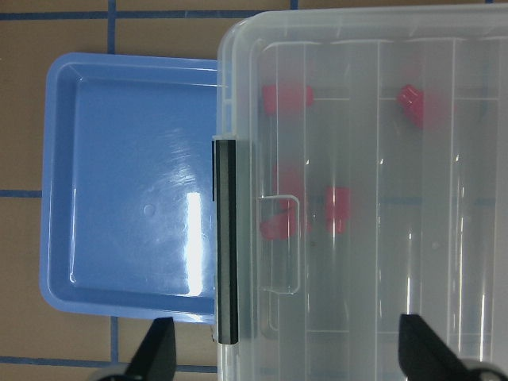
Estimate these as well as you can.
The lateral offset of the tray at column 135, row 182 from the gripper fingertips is 0.176 m left.
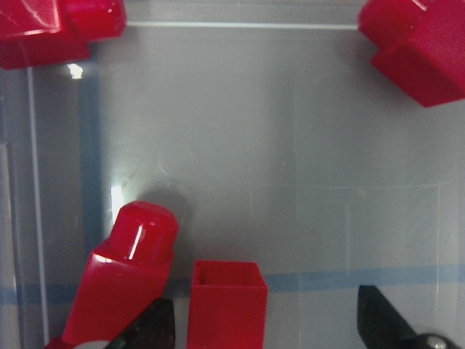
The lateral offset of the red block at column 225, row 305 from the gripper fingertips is 0.016 m left.
